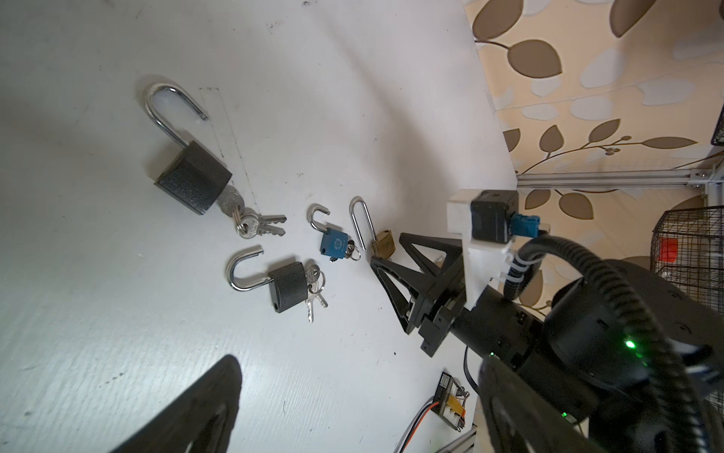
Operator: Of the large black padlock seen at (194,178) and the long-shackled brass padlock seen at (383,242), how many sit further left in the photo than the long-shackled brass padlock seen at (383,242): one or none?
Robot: one
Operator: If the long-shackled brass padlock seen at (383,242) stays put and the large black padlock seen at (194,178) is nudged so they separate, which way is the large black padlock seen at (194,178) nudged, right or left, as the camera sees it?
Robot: left
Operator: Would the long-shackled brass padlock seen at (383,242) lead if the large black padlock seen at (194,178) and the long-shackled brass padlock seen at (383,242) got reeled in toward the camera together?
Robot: no
